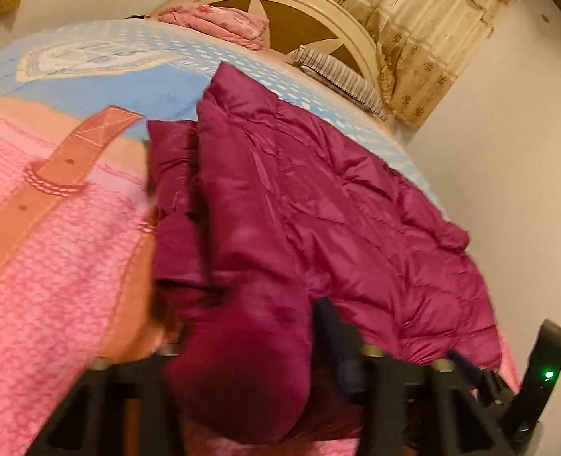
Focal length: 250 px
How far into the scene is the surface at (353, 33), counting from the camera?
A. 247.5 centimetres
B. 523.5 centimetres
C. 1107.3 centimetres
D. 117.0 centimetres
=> D. 117.0 centimetres
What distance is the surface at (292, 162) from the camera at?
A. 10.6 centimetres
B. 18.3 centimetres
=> B. 18.3 centimetres
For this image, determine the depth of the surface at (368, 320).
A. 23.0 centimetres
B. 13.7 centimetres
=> B. 13.7 centimetres
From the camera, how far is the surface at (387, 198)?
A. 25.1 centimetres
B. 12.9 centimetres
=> A. 25.1 centimetres
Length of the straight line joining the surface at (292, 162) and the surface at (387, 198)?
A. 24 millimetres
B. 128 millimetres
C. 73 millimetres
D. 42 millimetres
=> B. 128 millimetres
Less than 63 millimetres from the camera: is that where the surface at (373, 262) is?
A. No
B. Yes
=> A. No
